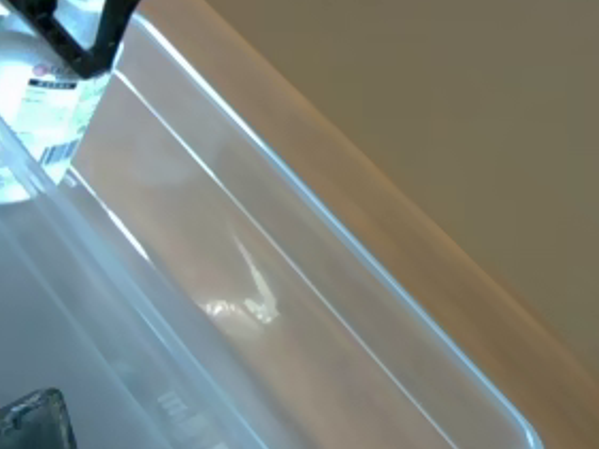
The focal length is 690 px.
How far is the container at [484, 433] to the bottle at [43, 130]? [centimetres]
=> About 24.4 centimetres.
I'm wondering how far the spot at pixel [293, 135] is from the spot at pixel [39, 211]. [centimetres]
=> About 39.2 centimetres.
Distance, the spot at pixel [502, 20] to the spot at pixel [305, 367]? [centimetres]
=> About 36.1 centimetres.
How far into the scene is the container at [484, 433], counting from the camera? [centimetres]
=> About 29.1 centimetres.
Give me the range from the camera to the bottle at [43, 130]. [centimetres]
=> About 34.7 centimetres.
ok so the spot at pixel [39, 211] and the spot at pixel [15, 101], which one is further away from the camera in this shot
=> The spot at pixel [15, 101].
